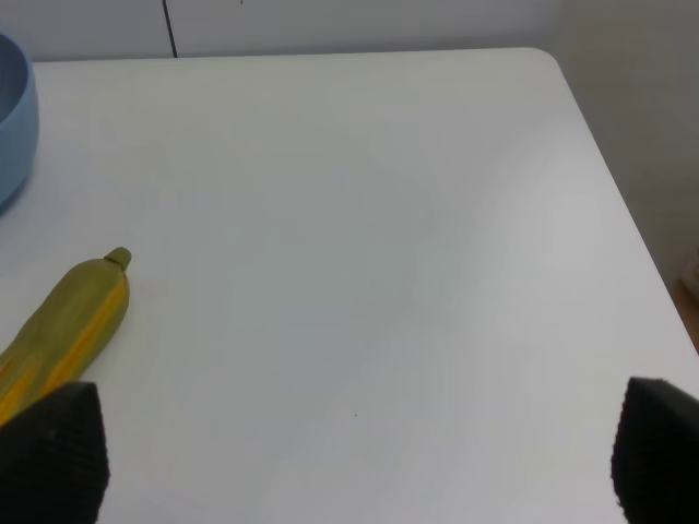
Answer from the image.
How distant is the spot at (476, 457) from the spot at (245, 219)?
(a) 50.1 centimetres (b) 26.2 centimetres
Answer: b
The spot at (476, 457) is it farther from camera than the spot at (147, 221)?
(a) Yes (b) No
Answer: b
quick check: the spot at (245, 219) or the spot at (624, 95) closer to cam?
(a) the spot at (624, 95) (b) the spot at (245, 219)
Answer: b
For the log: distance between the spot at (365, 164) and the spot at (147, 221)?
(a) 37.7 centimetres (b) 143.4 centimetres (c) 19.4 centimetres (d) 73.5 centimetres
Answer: c
